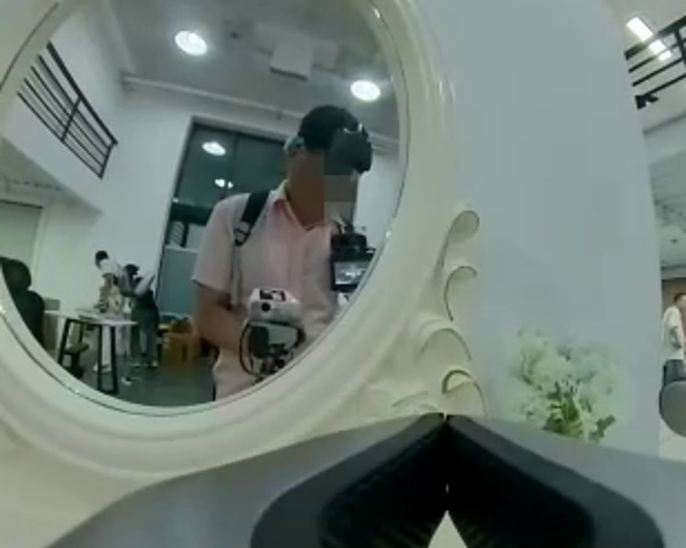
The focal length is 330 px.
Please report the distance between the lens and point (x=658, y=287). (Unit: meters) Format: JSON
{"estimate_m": 0.544}
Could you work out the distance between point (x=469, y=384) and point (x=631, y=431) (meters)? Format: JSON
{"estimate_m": 0.479}
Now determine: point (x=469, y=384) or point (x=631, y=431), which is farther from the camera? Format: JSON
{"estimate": "point (x=631, y=431)"}
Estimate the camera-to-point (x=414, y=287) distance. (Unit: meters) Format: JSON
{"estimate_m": 0.318}
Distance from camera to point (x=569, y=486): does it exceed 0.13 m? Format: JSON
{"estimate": false}
